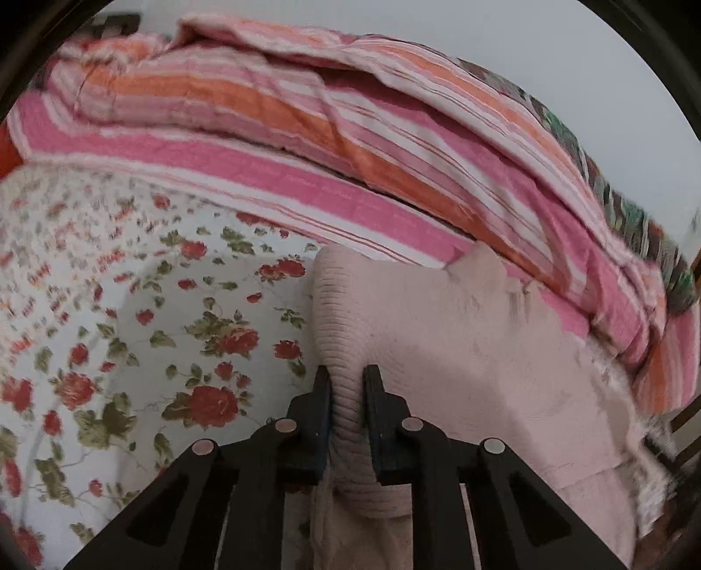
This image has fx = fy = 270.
Comparing the spot at pixel (216, 454) and the spot at pixel (558, 290), the smaller distance from the camera belongs to the spot at pixel (216, 454).
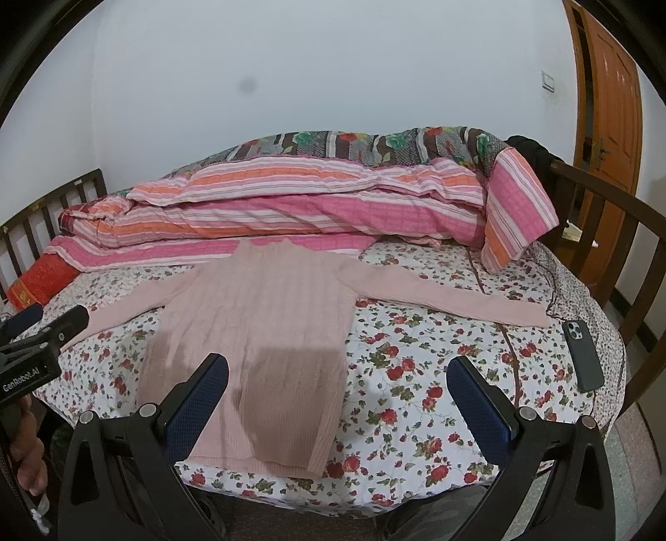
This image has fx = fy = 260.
Comparing the spot at pixel (414, 470) and the spot at pixel (219, 209), the smaller distance from the camera belongs to the spot at pixel (414, 470).
